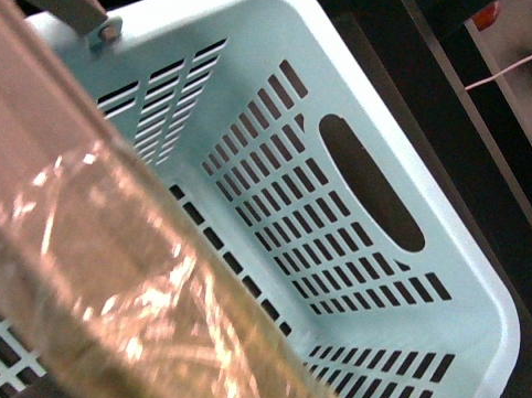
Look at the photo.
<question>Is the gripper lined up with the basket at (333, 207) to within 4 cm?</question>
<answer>no</answer>
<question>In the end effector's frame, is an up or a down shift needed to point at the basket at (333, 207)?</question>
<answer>down</answer>
